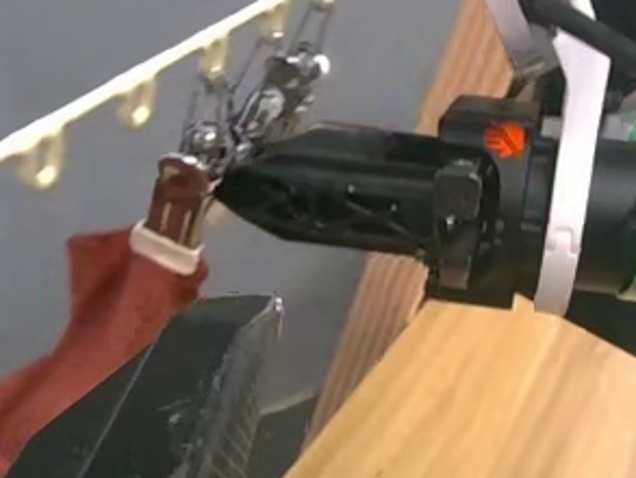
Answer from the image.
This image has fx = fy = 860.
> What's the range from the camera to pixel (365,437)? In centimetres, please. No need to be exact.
56 centimetres
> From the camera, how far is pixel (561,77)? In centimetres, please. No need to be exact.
24 centimetres
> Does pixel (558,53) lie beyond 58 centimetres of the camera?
No
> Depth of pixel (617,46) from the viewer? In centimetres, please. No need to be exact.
21 centimetres
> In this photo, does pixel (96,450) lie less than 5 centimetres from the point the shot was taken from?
No
